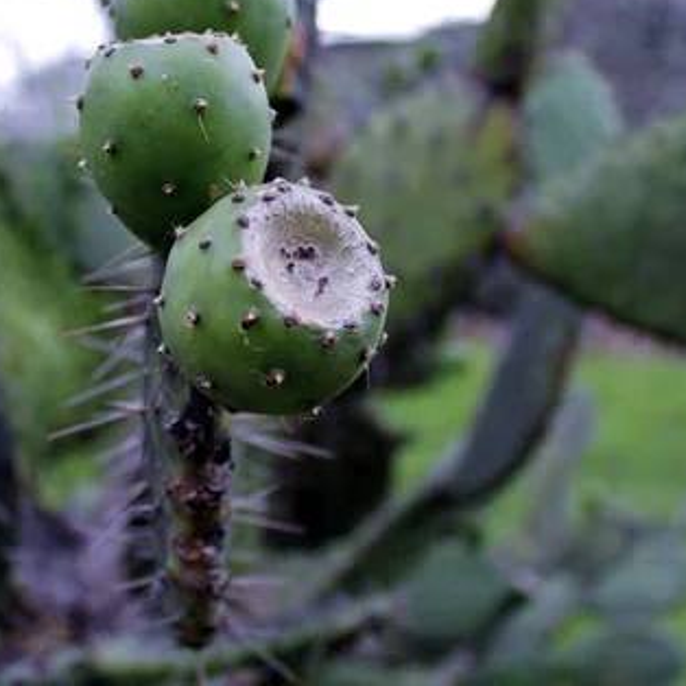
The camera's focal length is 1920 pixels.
Looking at the thorny stem @ (186, 492), how wide is it? (Unit: cm) Answer in a sentence. Answer: A grasp on the thorny stem @ (186, 492) requires a jaw opening of about 2.1 centimeters.
How wide do my fingers need to spread to hold the ripening cactus fruit @ (274, 300)? (Unit: cm) Answer in a sentence. Answer: Side to side, the width of the ripening cactus fruit @ (274, 300) is about 5.2 centimeters.
The thorny stem @ (186, 492) — depth? (Unit: cm) Answer in a sentence. Answer: Relative to the camera, the thorny stem @ (186, 492) sits at a depth of 53.9 centimeters.
